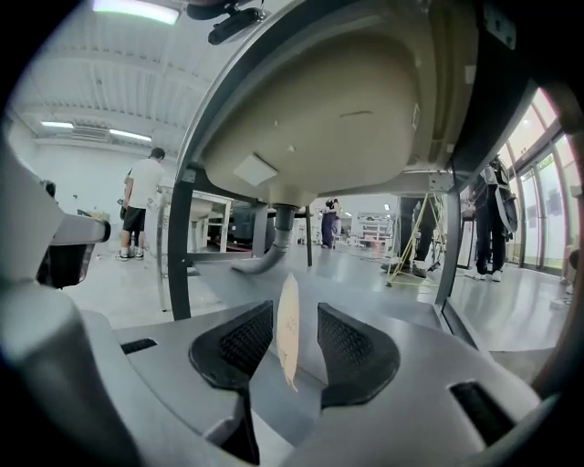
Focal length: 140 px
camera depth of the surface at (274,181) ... 10 in
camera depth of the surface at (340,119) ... 4 in
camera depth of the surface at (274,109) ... 5 in
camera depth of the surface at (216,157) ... 9 in
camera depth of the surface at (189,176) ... 14 in
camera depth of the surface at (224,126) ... 6 in
